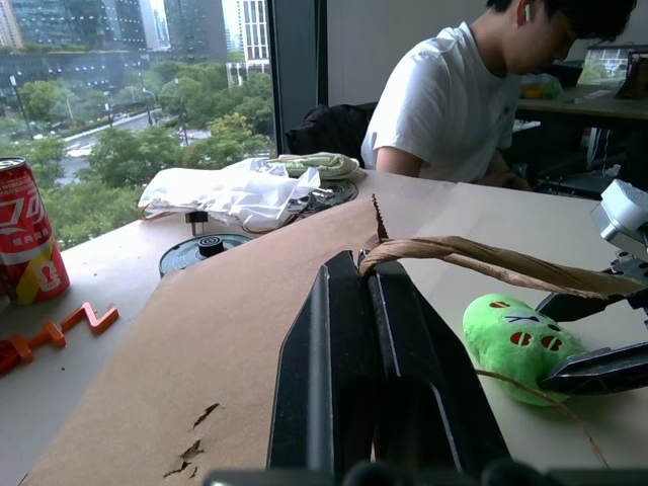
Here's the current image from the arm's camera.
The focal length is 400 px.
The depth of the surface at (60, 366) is 32.4 centimetres.
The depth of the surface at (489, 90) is 88.4 centimetres.
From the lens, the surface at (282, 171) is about 67.7 centimetres away.
